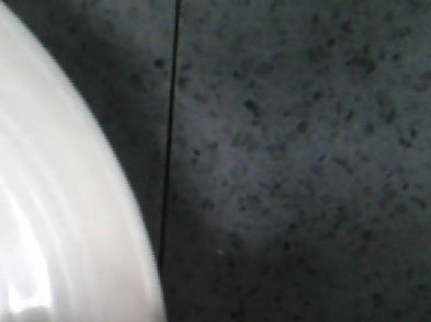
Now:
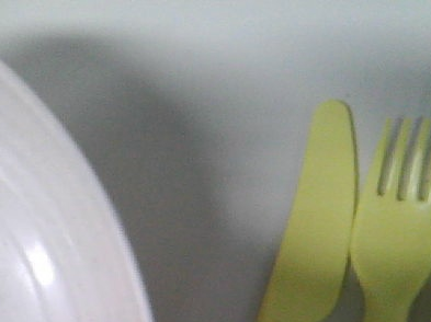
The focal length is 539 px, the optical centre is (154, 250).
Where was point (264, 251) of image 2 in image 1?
out of view
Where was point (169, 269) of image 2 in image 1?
out of view
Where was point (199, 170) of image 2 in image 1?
out of view
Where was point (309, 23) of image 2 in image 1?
out of view
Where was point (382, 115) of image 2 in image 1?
out of view
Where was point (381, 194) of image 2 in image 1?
out of view
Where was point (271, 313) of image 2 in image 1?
out of view
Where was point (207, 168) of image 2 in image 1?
out of view
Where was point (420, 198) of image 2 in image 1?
out of view
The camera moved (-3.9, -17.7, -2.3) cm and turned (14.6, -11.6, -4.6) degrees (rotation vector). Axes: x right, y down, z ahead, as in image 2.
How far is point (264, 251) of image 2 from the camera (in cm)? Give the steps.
In image 1: out of view, so can't triangulate
Depth ≈ 18.8 cm
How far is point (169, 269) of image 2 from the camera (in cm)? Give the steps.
In image 1: out of view, so can't triangulate
Depth ≈ 19.6 cm
